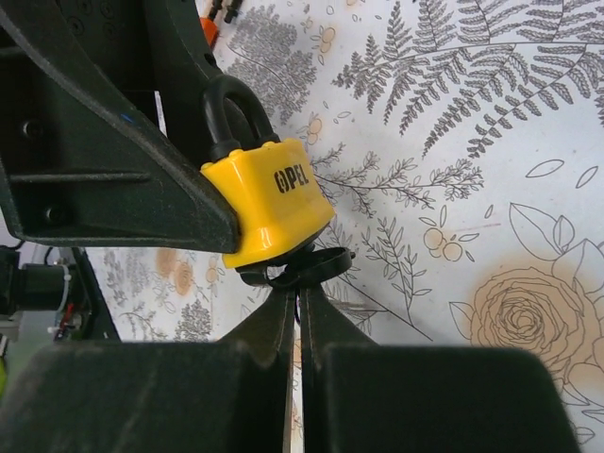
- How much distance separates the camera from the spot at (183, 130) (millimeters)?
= 172
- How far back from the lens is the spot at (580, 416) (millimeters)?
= 118
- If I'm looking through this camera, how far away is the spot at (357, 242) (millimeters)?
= 191
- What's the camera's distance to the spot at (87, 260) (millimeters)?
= 490
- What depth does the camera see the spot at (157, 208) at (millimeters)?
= 121
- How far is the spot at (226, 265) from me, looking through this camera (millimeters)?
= 122
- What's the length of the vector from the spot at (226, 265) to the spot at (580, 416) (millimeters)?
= 125
